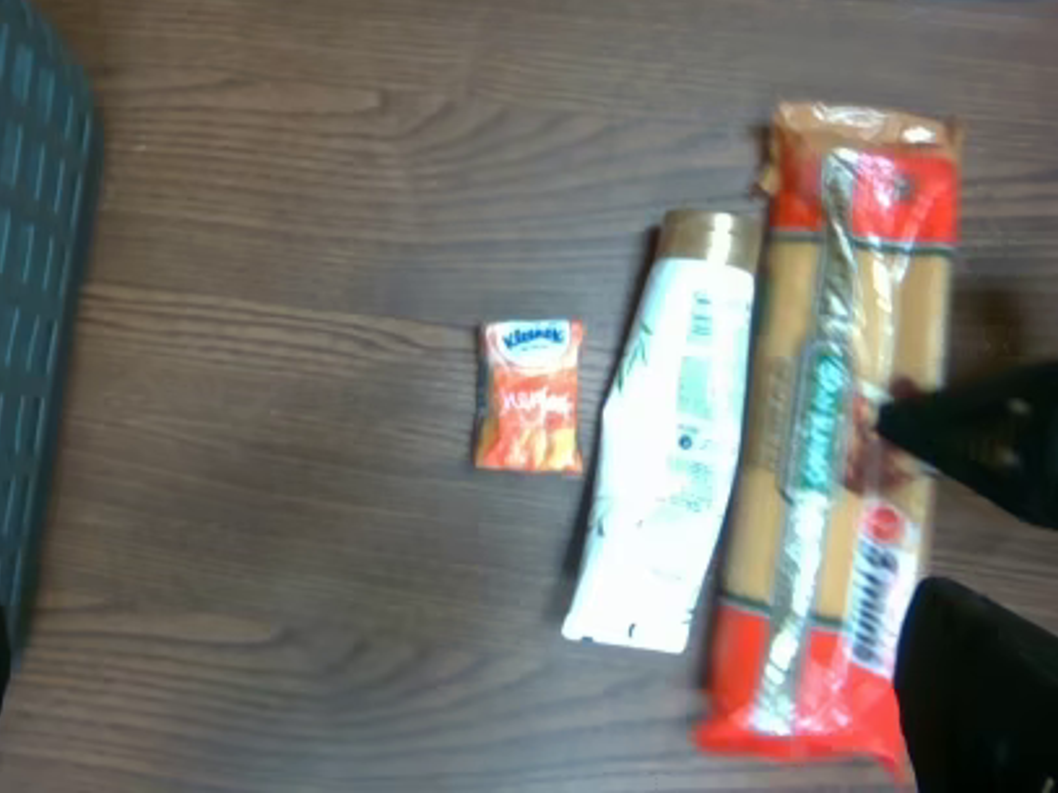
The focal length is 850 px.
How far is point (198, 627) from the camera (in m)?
0.43
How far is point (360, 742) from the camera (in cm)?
41.8
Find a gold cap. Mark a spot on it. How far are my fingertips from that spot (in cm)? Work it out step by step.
Where the fingertips would meet: at (431, 627), depth: about 9.5 cm
Gold cap: at (705, 235), depth: about 40.8 cm
Forward = object depth - fingertip depth = 40.8 - 9.5 = 31.3 cm
Right of the fingertips: about 12.9 cm
Down from the fingertips: about -7.8 cm
Total distance = sqrt(forward^2 + right^2 + down^2) = sqrt(31.3^2 + 12.9^2 + (-7.8)^2) = 34.7 cm
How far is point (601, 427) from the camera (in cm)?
41.6
